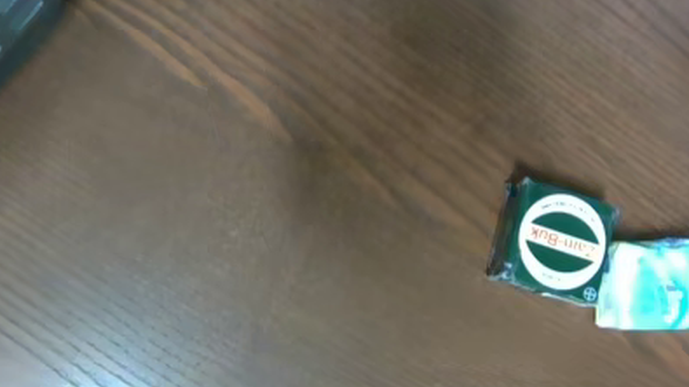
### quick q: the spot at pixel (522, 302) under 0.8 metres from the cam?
Yes.

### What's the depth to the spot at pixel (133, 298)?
Roughly 0.310 metres.

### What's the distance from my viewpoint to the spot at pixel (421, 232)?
0.346 metres, roughly.

